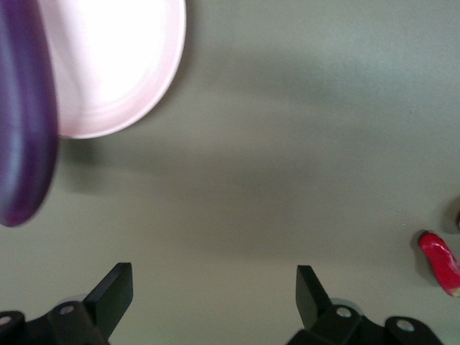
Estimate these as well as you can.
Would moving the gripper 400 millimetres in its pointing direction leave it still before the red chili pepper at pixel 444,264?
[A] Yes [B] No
B

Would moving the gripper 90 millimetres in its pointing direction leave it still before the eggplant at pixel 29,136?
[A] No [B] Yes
A

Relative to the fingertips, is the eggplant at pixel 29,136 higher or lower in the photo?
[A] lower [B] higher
B

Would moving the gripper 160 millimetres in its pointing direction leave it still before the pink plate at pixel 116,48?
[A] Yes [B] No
B

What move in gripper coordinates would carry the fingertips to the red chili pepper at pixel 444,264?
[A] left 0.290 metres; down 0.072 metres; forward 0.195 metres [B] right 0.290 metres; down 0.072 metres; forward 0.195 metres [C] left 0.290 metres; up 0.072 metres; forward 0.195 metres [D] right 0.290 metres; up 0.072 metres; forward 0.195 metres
B

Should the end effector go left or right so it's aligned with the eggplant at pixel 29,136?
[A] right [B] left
B

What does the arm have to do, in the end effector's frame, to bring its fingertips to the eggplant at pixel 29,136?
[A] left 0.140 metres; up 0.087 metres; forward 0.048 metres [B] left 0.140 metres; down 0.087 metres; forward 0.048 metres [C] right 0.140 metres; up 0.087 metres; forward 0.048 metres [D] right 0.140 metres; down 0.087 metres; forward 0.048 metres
A

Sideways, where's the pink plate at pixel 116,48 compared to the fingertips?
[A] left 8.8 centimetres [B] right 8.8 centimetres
A

